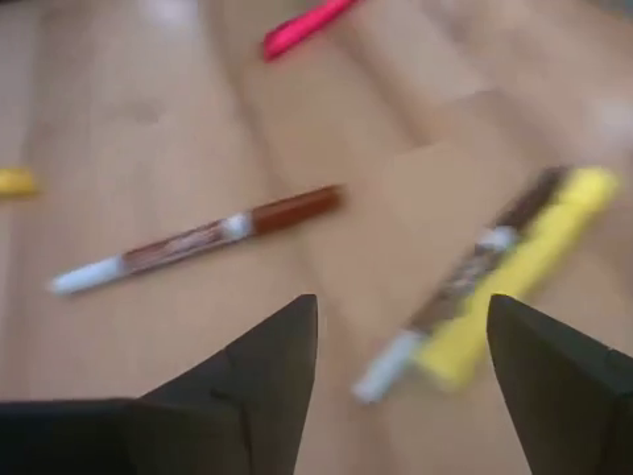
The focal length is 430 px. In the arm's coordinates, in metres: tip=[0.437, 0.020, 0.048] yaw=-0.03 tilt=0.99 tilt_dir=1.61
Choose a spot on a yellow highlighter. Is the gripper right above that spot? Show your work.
Yellow highlighter: pixel (450, 355)
Where the gripper would land: (412, 385)
Offset right in the image ≈ 0.014 m
Offset up in the image ≈ 0.005 m
Image right, in the arm's axes = (cos(yaw), sin(yaw)) = (cos(-0.03), sin(-0.03)) = (1.000, -0.030)
Image up, in the arm's axes = (-sin(yaw), cos(yaw)) = (0.030, 1.000)
Move = offset right · image right + offset up · image up = 0.014 · (1.000, -0.030) + 0.005 · (0.030, 1.000) = (0.014, 0.005) m
Target = tip + move = (0.437, 0.020) + (0.014, 0.005) = (0.451, 0.025) m
Length of the move = √(0.014² + 0.005²) = 0.015 m
Lined up (within 0.02 m)? 0.015 < 0.02, so yes
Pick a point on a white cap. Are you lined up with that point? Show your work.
White cap: pixel (103, 271)
Where the gripper would land: (412, 385)
Offset right in the image ≈ -0.135 m
Offset up in the image ≈ 0.051 m
Image right, in the arm's axes = (cos(yaw), sin(yaw)) = (cos(-0.03), sin(-0.03)) = (1.000, -0.030)
Image up, in the arm's axes = (-sin(yaw), cos(yaw)) = (0.030, 1.000)
Move = offset right · image right + offset up · image up = -0.135 · (1.000, -0.030) + 0.051 · (0.030, 1.000) = (-0.133, 0.055) m
Target = tip + move = (0.437, 0.020) + (-0.133, 0.055) = (0.304, 0.075) m
Length of the move = √((-0.133)² + 0.055²) = 0.144 m
Lined up (within 0.02 m)? 0.144 ≥ 0.02, so no
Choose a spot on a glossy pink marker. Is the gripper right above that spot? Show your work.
Glossy pink marker: pixel (297, 28)
Where the gripper would land: (412, 385)
Offset right in the image ≈ -0.062 m
Offset up in the image ≈ 0.233 m
Image right, in the arm's axes = (cos(yaw), sin(yaw)) = (cos(-0.03), sin(-0.03)) = (1.000, -0.030)
Image up, in the arm's axes = (-sin(yaw), cos(yaw)) = (0.030, 1.000)
Move = offset right · image right + offset up · image up = -0.062 · (1.000, -0.030) + 0.233 · (0.030, 1.000) = (-0.055, 0.235) m
Target = tip + move = (0.437, 0.020) + (-0.055, 0.235) = (0.382, 0.255) m
Length of the move = √((-0.055)² + 0.235²) = 0.241 m
Lined up (within 0.02 m)? 0.241 ≥ 0.02, so no
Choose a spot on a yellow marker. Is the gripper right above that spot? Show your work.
Yellow marker: pixel (7, 182)
Where the gripper would land: (412, 385)
Offset right in the image ≈ -0.207 m
Offset up in the image ≈ 0.108 m
Image right, in the arm's axes = (cos(yaw), sin(yaw)) = (cos(-0.03), sin(-0.03)) = (1.000, -0.030)
Image up, in the arm's axes = (-sin(yaw), cos(yaw)) = (0.030, 1.000)
Move = offset right · image right + offset up · image up = -0.207 · (1.000, -0.030) + 0.108 · (0.030, 1.000) = (-0.204, 0.114) m
Target = tip + move = (0.437, 0.020) + (-0.204, 0.114) = (0.233, 0.134) m
Length of the move = √((-0.204)² + 0.114²) = 0.234 m
Lined up (within 0.02 m)? 0.234 ≥ 0.02, so no
